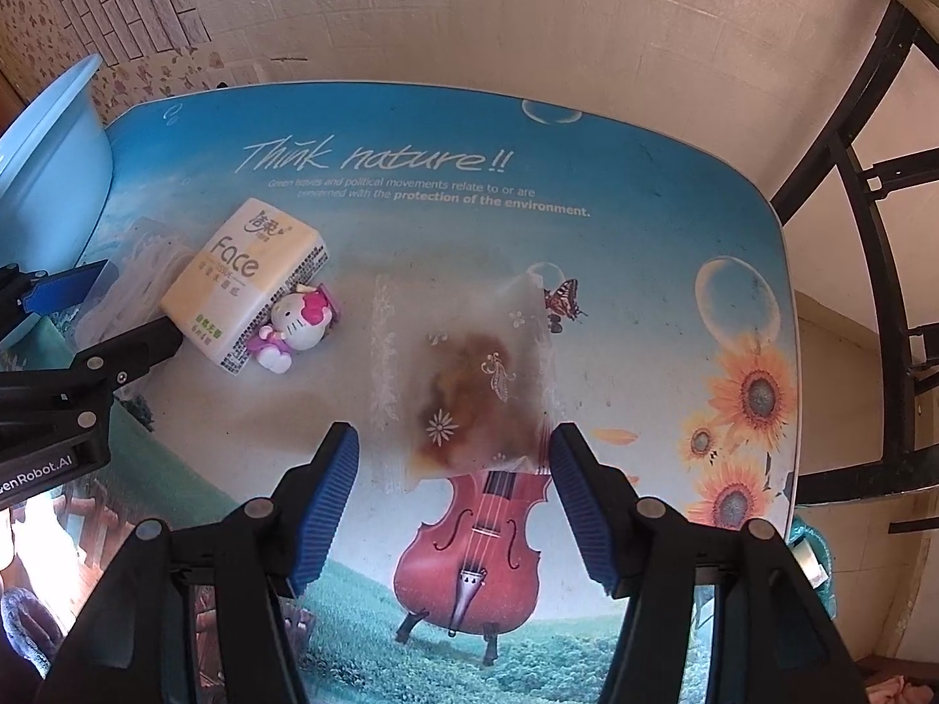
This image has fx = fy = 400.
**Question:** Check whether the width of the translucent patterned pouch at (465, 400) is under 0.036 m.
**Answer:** No.

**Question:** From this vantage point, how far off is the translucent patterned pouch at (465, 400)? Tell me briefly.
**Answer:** I'd say 0.140 m.

